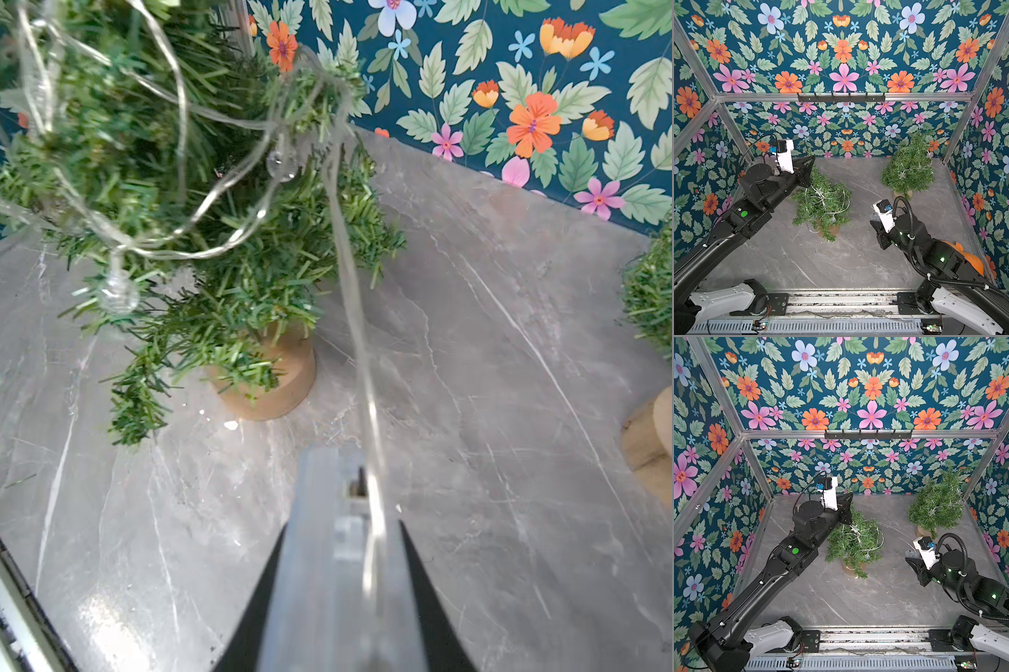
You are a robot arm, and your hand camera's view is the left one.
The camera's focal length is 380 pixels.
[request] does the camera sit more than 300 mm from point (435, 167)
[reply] Yes.
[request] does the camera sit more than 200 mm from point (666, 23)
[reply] Yes.
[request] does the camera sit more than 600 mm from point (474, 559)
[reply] No.
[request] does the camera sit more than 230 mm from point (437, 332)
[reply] Yes.
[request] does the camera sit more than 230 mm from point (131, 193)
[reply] No.
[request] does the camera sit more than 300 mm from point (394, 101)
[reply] Yes.
